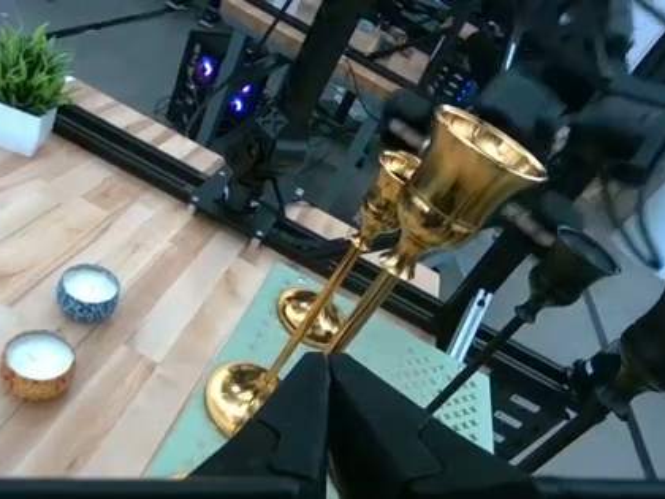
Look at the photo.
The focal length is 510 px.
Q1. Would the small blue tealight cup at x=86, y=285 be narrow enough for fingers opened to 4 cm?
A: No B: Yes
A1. A: No

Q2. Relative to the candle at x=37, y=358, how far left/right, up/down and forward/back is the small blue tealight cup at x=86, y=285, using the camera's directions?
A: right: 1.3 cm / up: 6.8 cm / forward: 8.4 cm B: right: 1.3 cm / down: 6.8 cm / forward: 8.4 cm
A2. A: right: 1.3 cm / up: 6.8 cm / forward: 8.4 cm

